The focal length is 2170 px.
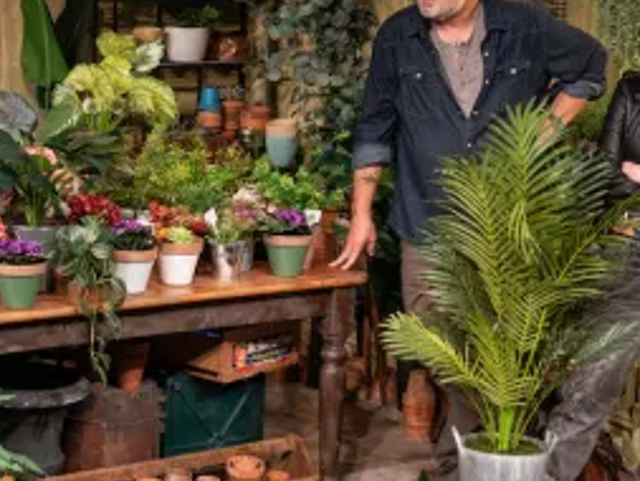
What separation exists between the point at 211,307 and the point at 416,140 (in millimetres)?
872

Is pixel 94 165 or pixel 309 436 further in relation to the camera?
pixel 309 436

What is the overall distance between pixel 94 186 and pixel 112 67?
0.70 metres

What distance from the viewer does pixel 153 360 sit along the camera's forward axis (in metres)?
7.01

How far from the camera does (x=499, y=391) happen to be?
250 inches

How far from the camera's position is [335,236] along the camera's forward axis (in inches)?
287

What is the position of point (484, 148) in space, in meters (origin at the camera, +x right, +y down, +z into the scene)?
(0.51, -0.29, 6.76)

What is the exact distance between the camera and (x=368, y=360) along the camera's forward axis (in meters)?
8.43

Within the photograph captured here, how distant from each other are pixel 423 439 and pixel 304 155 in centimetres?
142

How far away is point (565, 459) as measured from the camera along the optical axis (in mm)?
6775

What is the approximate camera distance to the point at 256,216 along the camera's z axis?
21.8 feet

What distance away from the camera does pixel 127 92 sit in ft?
23.3

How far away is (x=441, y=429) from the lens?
301 inches

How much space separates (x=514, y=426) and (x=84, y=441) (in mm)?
1293

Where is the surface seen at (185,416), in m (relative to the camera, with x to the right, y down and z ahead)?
(-0.42, 0.55, 6.86)

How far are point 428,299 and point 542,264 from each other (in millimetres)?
672

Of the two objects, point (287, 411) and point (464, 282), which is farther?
point (287, 411)

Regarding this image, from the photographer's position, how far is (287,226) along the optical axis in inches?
262

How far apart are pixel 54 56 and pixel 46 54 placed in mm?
33

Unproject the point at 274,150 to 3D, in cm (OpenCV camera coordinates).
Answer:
(-18, -36, 867)
